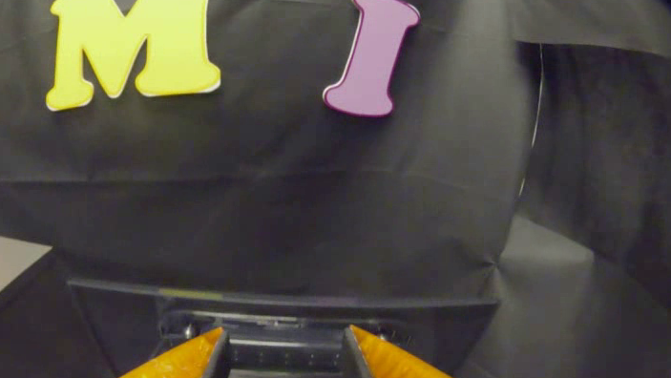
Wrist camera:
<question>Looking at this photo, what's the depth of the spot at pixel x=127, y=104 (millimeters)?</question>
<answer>About 414 millimeters from the camera.</answer>
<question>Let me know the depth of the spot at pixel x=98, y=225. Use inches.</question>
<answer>I'd say 18.7 inches.</answer>
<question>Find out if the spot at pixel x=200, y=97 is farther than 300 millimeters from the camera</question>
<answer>Yes.</answer>
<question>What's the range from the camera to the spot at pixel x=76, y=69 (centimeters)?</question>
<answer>34.7 centimeters from the camera.</answer>
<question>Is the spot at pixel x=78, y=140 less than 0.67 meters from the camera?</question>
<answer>Yes.</answer>
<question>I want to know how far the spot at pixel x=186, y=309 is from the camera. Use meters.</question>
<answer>0.191 meters from the camera.</answer>
